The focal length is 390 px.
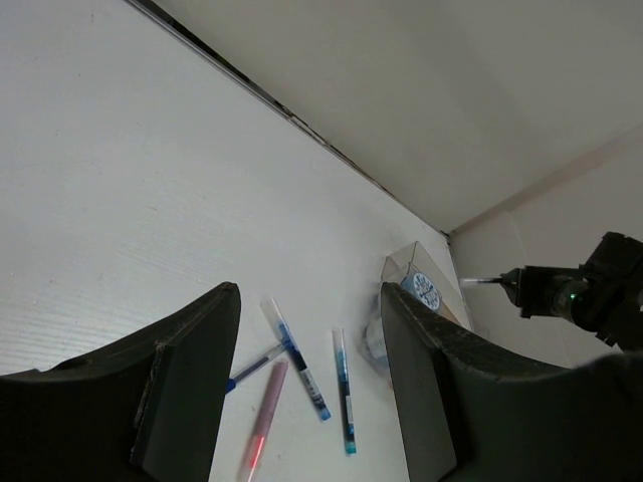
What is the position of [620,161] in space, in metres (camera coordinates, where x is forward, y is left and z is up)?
(0.807, -0.615, 0.178)

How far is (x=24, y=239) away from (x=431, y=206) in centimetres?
79.8

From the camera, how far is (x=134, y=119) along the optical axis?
1.306 feet

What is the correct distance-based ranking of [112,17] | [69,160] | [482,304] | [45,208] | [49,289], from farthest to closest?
1. [482,304]
2. [112,17]
3. [69,160]
4. [45,208]
5. [49,289]

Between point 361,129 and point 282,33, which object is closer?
point 282,33

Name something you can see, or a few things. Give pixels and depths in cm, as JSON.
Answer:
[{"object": "blue pens", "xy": [301, 372], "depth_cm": 41.5}]

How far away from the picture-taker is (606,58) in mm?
646

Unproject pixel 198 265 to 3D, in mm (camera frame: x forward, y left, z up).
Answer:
(380, 122, -18)

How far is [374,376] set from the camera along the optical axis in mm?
512

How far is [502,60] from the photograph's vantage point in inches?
24.72

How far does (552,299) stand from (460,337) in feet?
1.703

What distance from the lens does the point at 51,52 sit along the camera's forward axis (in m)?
0.359

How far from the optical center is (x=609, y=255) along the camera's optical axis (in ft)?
1.561

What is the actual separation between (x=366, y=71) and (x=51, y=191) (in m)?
0.481

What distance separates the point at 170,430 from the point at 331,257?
1.559 feet

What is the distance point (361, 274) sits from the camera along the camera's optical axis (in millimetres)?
597

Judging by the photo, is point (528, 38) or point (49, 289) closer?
point (49, 289)

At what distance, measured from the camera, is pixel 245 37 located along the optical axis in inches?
21.84
